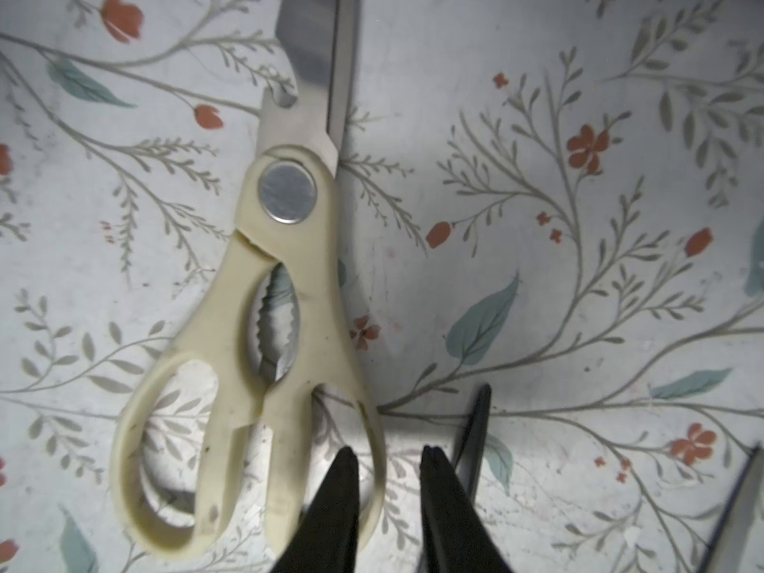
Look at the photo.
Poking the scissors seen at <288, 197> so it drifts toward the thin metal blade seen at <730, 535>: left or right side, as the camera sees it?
left
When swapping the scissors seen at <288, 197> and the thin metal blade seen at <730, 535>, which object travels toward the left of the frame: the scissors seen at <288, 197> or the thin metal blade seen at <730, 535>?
the thin metal blade
